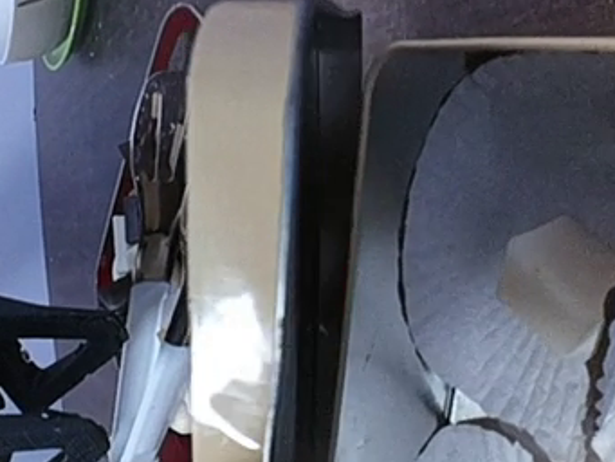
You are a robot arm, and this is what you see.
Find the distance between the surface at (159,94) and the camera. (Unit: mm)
About 251 millimetres

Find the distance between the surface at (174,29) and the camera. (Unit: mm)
About 277 millimetres

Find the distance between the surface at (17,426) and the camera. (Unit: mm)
About 183 millimetres

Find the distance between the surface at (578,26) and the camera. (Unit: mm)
About 138 millimetres

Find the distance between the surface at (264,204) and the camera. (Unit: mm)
About 69 millimetres

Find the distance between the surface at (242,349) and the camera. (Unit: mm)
About 73 millimetres

